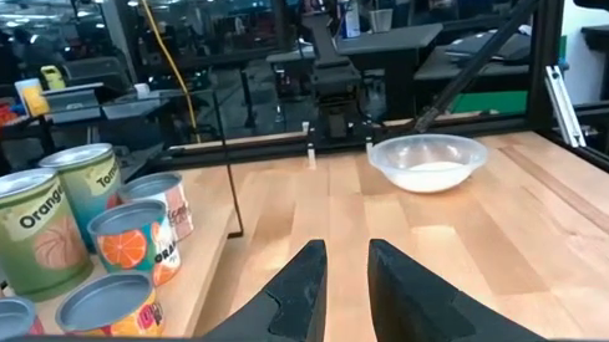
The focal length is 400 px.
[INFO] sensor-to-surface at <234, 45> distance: 3.45 m
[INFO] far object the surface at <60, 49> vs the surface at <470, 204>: the surface at <60, 49>
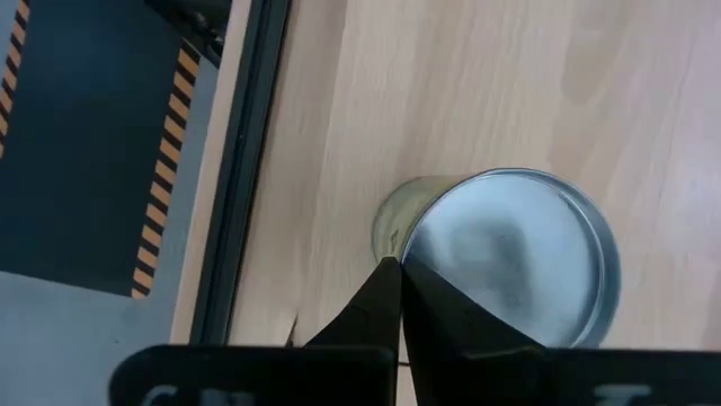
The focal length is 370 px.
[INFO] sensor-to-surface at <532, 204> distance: 0.13 m
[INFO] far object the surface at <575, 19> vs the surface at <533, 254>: the surface at <575, 19>
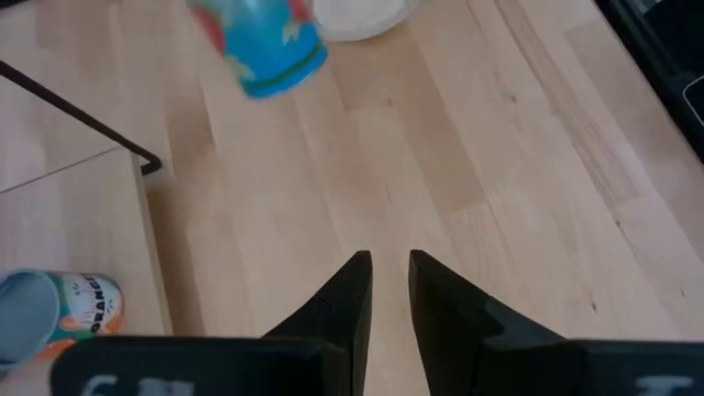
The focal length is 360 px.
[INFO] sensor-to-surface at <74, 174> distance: 0.32 m
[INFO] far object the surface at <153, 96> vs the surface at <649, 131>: the surface at <153, 96>
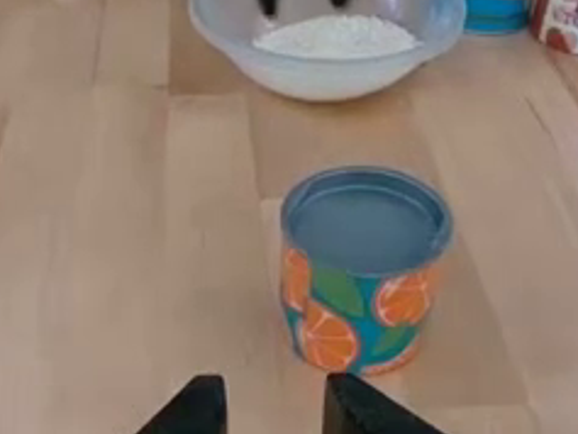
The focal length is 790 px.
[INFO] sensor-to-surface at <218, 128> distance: 0.45 m
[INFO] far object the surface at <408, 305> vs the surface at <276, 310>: the surface at <276, 310>
